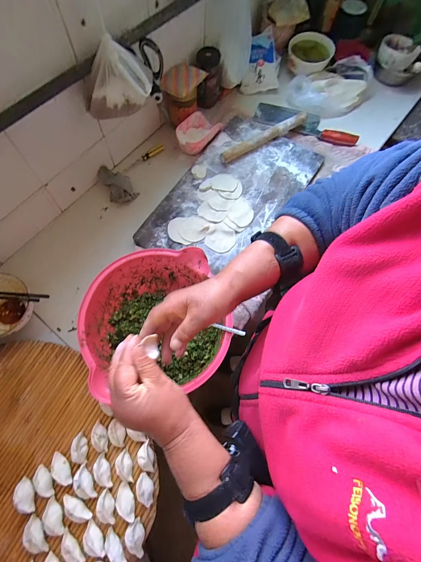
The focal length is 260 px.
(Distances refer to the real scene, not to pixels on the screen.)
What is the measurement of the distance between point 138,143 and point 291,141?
1.457ft

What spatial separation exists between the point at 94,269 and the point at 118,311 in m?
0.13

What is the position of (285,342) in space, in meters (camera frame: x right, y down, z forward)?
(0.077, 0.067, 0.275)

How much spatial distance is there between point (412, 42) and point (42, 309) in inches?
55.68

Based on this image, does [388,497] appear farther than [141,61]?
No

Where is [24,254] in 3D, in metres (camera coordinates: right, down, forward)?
(-0.470, -0.063, 0.623)

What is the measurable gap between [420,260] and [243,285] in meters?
0.17

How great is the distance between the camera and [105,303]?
1.775ft

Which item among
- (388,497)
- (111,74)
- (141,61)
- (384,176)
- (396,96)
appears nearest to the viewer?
(388,497)

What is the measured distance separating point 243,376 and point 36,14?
2.174 feet

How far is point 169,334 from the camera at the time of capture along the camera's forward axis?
358mm

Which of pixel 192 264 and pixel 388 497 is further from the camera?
pixel 192 264

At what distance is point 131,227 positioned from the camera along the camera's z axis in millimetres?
675

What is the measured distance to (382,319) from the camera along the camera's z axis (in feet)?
0.74

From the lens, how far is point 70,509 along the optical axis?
38.7 cm

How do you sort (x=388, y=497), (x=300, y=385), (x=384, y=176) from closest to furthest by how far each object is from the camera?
(x=388, y=497), (x=300, y=385), (x=384, y=176)

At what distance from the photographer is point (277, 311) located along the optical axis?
1.090ft

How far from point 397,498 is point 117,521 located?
47.7 cm

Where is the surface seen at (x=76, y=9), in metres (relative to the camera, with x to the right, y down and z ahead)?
(-0.229, -0.449, 0.467)

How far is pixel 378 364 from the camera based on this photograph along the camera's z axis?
0.22 m

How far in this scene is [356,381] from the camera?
0.23m

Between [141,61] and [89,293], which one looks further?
[141,61]

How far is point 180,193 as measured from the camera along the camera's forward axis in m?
0.71
